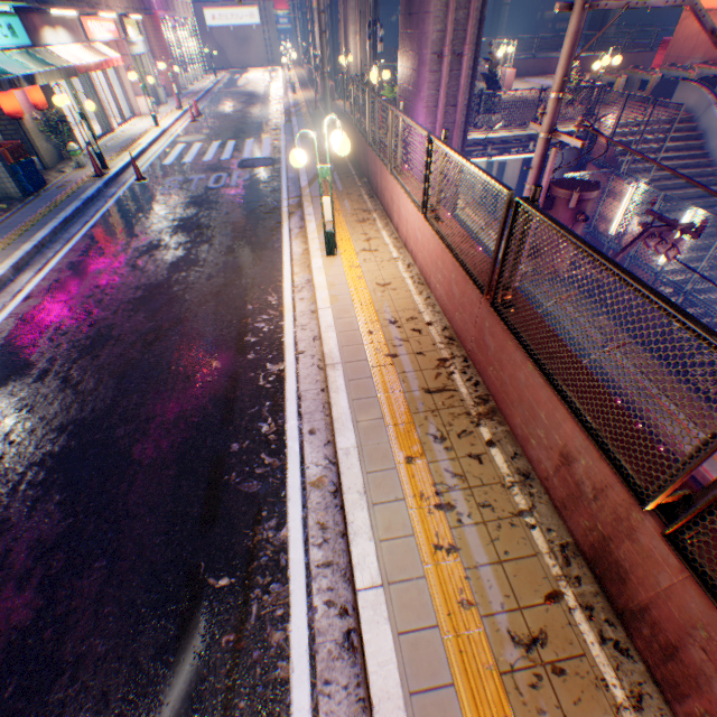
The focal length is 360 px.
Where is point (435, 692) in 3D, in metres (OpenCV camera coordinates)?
(0.54, 2.36, 2.53)

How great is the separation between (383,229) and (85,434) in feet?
22.1

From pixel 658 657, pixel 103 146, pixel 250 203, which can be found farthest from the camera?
pixel 103 146

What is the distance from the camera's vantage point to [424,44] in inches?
368

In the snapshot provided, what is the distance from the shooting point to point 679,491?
7.37 feet

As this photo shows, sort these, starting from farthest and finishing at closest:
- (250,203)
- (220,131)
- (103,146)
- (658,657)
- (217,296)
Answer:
(220,131) → (103,146) → (250,203) → (217,296) → (658,657)

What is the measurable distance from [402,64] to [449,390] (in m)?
11.5

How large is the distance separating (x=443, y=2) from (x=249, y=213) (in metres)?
6.98

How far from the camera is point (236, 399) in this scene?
16.0ft

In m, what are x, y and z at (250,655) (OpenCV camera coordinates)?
(-0.87, 2.39, 2.88)

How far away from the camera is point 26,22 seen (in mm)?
11664

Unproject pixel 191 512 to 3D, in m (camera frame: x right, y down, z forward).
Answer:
(-1.75, 1.61, 3.75)

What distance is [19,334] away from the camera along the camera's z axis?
612 centimetres

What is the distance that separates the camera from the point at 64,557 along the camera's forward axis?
347 centimetres

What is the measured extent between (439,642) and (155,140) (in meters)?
20.5

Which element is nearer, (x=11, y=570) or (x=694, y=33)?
(x=11, y=570)

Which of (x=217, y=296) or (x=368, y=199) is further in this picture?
(x=368, y=199)

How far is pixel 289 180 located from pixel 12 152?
7.83 metres

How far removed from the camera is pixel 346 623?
9.84 feet

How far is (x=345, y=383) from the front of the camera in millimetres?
4734

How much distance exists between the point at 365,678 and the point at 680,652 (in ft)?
6.94

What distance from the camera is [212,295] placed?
6820 millimetres

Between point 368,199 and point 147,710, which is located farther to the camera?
point 368,199
